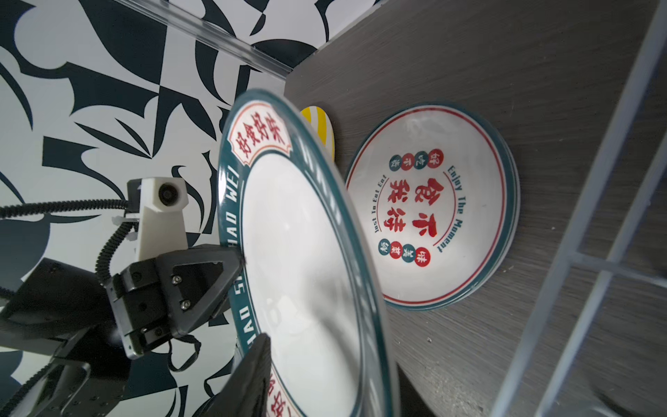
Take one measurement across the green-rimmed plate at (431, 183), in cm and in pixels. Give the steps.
True size ≈ 18.5 cm
Edge pixels: (408, 109), (470, 293)
Size in pixels = √((470 - 408)² + (293 - 109)²) = 194 px
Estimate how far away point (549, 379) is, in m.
0.17
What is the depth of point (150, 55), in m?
0.54
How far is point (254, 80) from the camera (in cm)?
67.5
